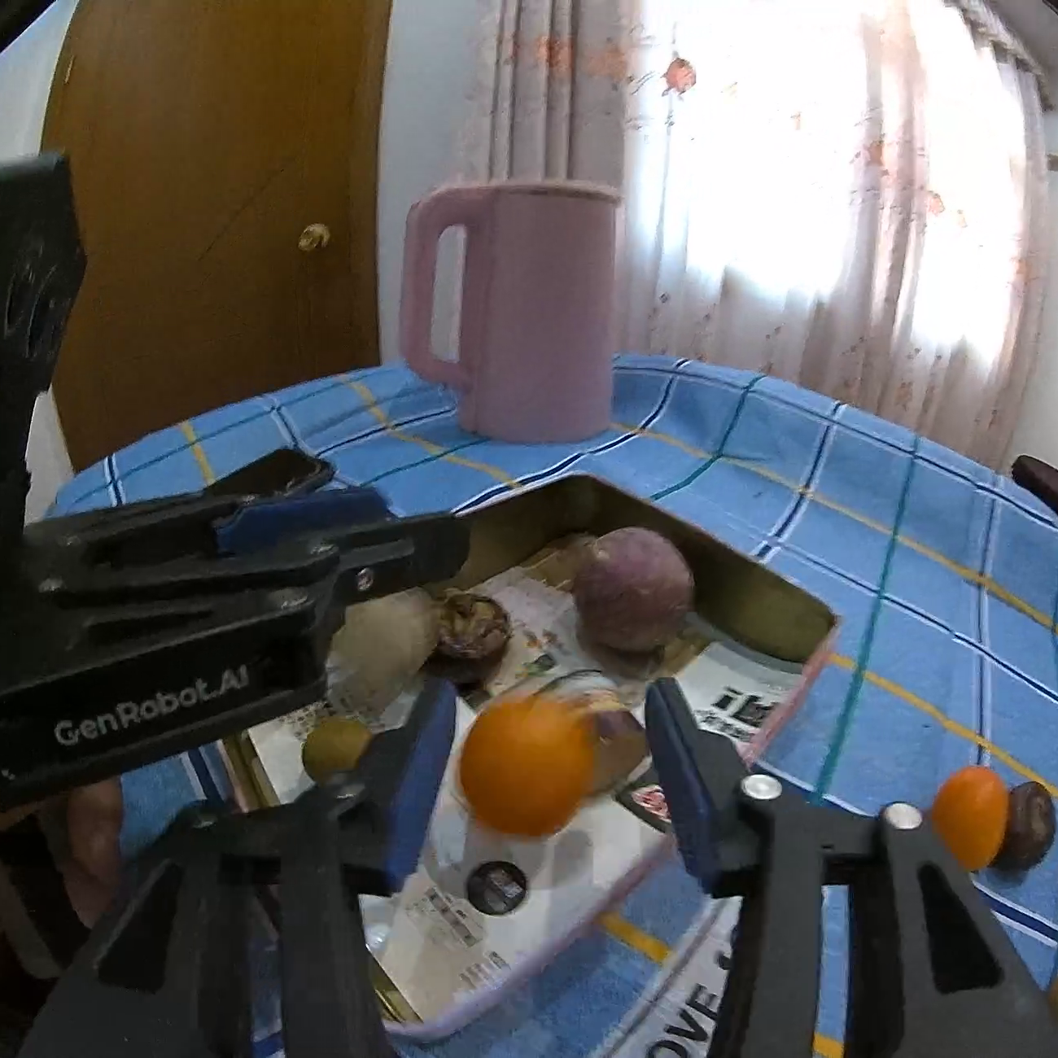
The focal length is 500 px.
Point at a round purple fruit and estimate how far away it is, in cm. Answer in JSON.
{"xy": [634, 590], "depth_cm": 18.6}
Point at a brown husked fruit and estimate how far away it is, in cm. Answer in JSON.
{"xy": [473, 622], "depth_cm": 18.7}
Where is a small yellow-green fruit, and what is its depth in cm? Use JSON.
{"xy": [335, 745], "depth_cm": 13.8}
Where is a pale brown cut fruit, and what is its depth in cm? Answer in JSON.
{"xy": [387, 643], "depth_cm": 16.3}
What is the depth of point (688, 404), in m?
0.420
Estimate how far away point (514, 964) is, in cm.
10.6
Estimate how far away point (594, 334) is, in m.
0.367
